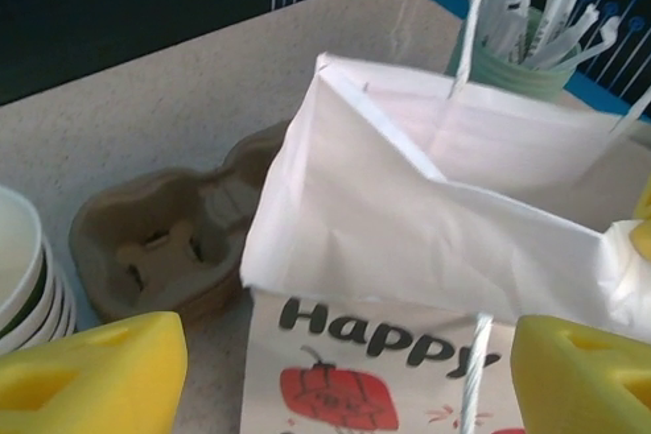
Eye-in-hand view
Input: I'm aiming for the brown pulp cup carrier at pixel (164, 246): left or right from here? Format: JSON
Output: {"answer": "left"}
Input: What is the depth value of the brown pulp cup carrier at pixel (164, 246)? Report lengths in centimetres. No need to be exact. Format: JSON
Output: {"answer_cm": 38}
